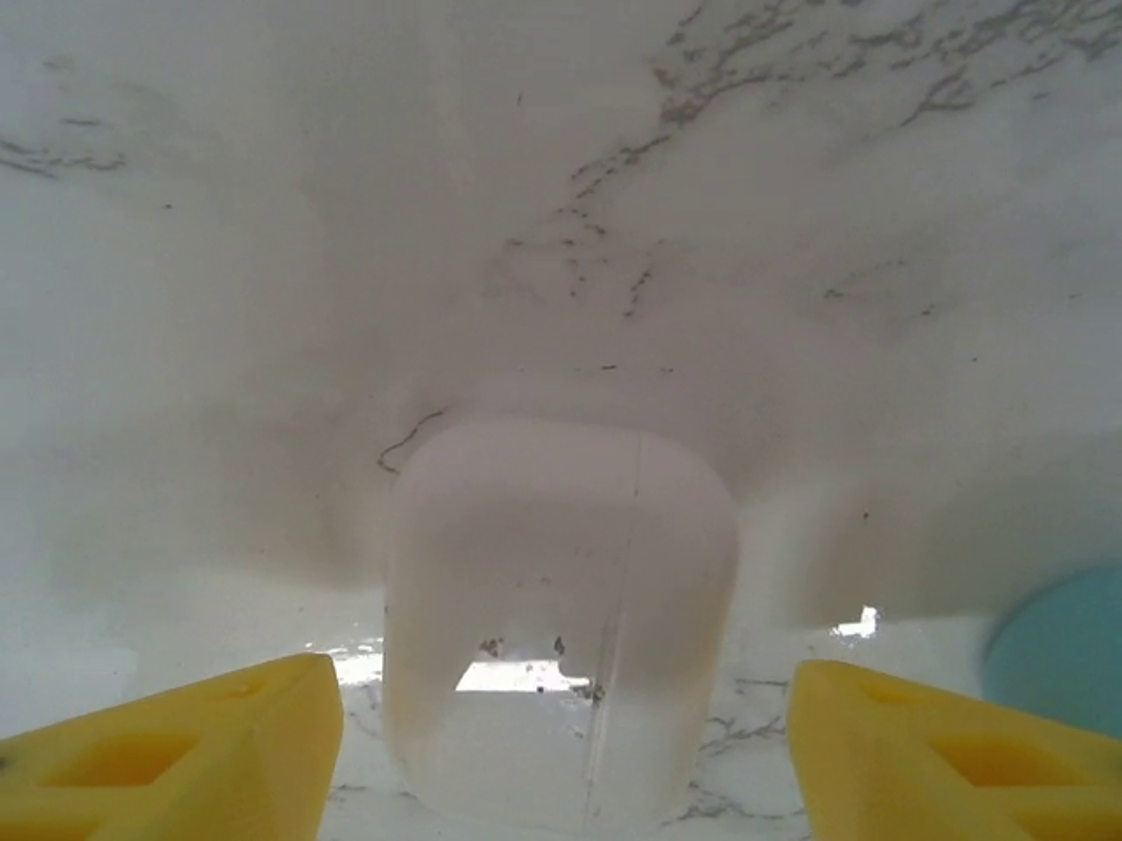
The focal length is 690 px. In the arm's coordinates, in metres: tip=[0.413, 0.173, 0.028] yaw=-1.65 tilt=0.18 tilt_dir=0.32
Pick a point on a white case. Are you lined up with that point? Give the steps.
White case: at (561, 614)
Spot straight below the gripper: (571, 680)
Gap right in the picture ≈ -0.001 m
Gap up in the picture ≈ 0.013 m
Picture right, in the arm's axes = (cos(yaw), sin(yaw)) = (cos(-1.65), sin(-1.65)) = (-0.079, -0.997)
Picture up, in the arm's axes = (-sin(yaw), cos(yaw)) = (0.997, -0.079)
Move = gap right × picture right + gap up × picture up = -0.001 × (-0.079, -0.997) + 0.013 × (0.997, -0.079) = (0.013, 0.000) m
Goal = tip + move = (0.413, 0.173) + (0.013, 0.000) = (0.426, 0.173) m
Length of the move = √(0.013² + 0.000²) = 0.013 m
Lined up (within 0.02 m)? 0.013 < 0.02, so yes
